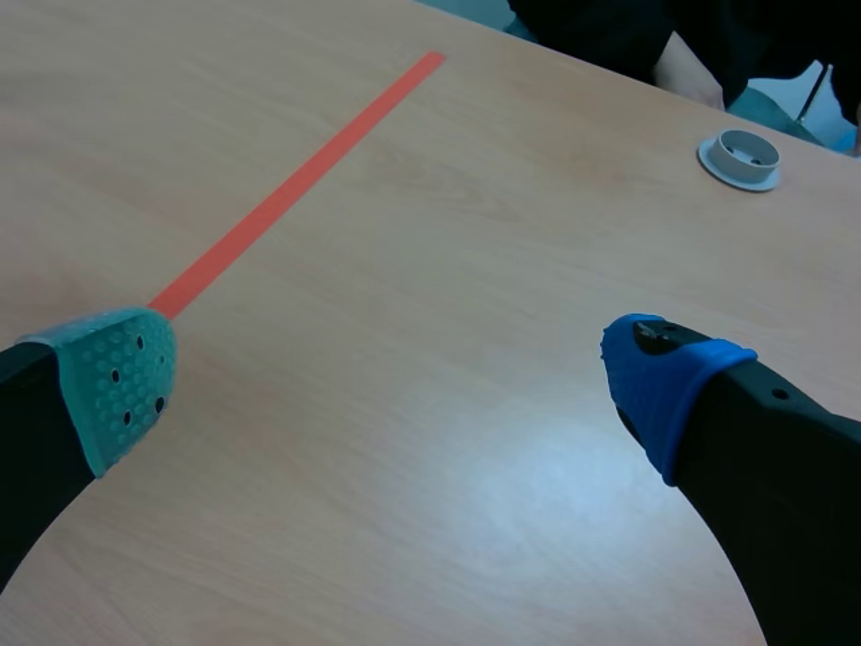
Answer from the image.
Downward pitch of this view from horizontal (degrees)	54
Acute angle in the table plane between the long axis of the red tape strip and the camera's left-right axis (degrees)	63
